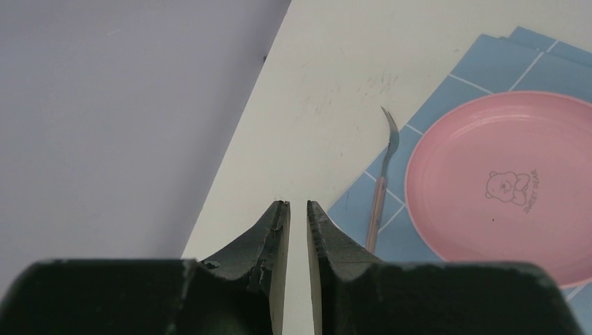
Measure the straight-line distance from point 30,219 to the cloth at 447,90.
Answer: ~61.6 cm
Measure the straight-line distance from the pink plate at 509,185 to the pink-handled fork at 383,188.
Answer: ~13.9 cm
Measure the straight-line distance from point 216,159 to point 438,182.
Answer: ~46.1 cm
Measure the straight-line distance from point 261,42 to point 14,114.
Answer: ~44.8 cm
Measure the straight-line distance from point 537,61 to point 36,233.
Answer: ~71.1 cm
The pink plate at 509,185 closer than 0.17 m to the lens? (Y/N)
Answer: N
